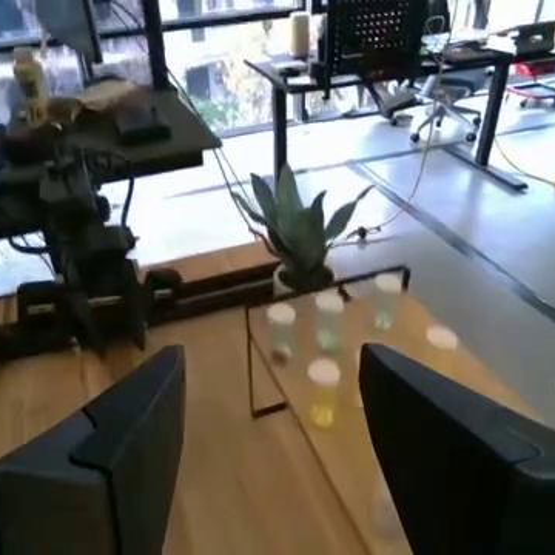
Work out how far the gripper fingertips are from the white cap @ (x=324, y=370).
Around 321 mm.
